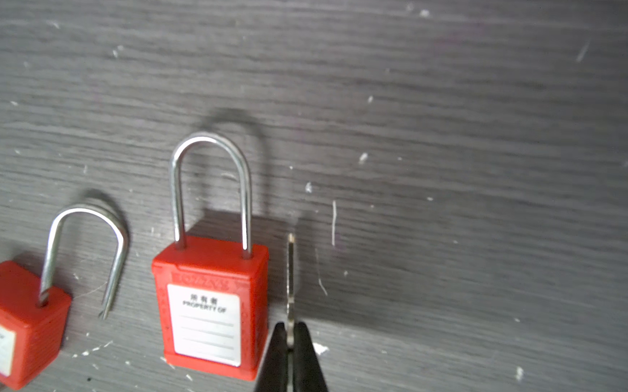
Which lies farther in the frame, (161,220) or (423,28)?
(161,220)

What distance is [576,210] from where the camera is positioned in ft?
0.281

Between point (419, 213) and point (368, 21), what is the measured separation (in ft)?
0.198

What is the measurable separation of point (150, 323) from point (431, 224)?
136mm

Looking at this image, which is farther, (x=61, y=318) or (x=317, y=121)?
(x=61, y=318)

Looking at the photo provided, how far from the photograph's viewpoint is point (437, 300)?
9.9cm

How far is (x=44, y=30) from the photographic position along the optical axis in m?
0.080

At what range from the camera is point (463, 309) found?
0.099 metres

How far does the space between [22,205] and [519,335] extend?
22.0 centimetres

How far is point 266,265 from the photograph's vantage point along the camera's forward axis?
9.6 cm

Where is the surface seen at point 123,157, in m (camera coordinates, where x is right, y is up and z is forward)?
(-0.078, 0.015, 0.092)

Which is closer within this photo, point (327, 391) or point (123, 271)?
point (327, 391)

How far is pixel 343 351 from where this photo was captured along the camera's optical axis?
0.358 feet

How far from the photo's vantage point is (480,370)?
0.106 m

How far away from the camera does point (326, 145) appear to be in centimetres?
8.5

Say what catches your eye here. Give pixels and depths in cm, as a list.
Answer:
- thin metal key [290,273]: 9.5 cm

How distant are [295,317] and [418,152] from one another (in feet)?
0.260

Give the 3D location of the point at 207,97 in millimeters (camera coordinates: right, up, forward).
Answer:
(-38, 33, 83)
